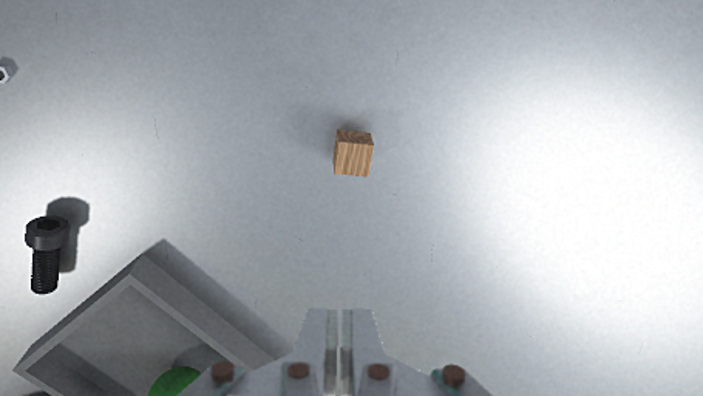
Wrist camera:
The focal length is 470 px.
<question>By how much should the gripper move forward to bring its tips level with the bolt? Answer in a sentence.</question>
<answer>Only counting the approach direction, the bolt is forward of the fingertip plane by 25.0cm.</answer>
<question>How much must you move, and which ways, to put your fingers on the cube? Answer in a sentence.</question>
<answer>To bring the fingertips to the cube, the gripper must move 0.8cm right, 0.1cm up and 24.0cm forward.</answer>
<question>Along the gripper's pointing direction, how far is the fingertip plane from the tray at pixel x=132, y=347? Answer in a sentence.</question>
<answer>The remaining forward travel before the fingers are even with the tray is 29.6cm.</answer>
<question>Quick one: lateral offset from the jaws to the tray? Answer in a sentence.</question>
<answer>In the left-right direction, the tray is displaced from the claw by 20.2cm left.</answer>
<question>Checking alignment with the bolt: does the arm go left or right? Answer in a sentence.</question>
<answer>Aligning the TCP with the bolt requires a shift to the left.</answer>
<question>Gripper vs the spot at pixel x=348, y=13 in the camera picture: move up or move down to point straight at it? Answer in a sentence.</question>
<answer>In image space, the end effector points at the spot at pixel x=348, y=13 after moving up.</answer>
